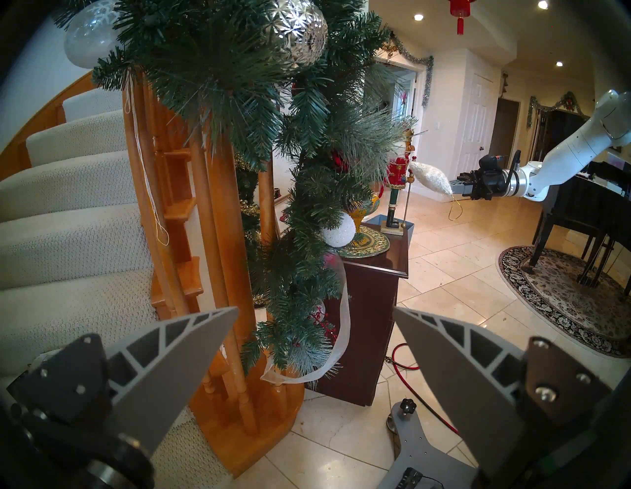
Looking at point column 267, row 176 and point column 494, row 65, the camera sits closer to point column 267, row 176.
Looking at point column 278, row 25 and point column 138, row 237, the camera sits closer to point column 278, row 25.
Looking at point column 233, row 234 and point column 481, row 210, the camera sits closer to point column 233, row 234.
The picture puts point column 470, row 80 at a depth of 3.004 meters.
